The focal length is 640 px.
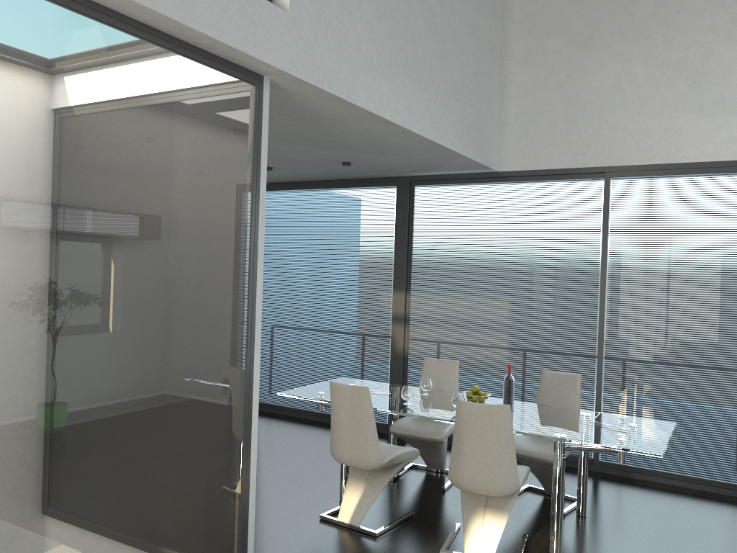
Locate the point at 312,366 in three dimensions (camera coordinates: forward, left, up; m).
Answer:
(7.22, 0.64, -1.01)

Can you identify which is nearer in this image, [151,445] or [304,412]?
[151,445]

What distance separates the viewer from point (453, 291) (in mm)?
6384

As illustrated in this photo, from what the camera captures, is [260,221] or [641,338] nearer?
[260,221]

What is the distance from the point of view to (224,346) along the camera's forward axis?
10.3 ft

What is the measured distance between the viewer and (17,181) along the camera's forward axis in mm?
2222

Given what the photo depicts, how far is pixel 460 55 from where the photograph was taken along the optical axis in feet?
17.1

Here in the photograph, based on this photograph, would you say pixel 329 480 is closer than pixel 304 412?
Yes

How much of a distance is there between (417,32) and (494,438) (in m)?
2.83

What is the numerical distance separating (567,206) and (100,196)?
4402 millimetres

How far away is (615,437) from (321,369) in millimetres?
3827

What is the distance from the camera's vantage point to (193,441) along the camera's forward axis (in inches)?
118

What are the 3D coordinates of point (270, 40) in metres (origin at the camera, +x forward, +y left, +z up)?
(3.14, 0.48, 1.16)

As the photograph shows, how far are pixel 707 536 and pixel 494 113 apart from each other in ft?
12.6

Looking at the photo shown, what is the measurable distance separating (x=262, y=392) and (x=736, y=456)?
486 cm

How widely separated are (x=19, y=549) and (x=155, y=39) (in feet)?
6.74

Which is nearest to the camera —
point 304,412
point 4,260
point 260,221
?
point 4,260

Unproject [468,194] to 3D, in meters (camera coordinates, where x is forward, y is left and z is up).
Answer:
(6.28, -0.98, 0.81)

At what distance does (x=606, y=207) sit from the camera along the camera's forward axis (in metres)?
5.64

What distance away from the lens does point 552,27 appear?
5888 mm

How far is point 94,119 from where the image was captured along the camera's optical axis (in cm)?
248

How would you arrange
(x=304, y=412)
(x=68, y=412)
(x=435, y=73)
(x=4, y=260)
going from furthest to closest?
(x=304, y=412) > (x=435, y=73) > (x=68, y=412) > (x=4, y=260)

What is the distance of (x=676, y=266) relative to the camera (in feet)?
17.5
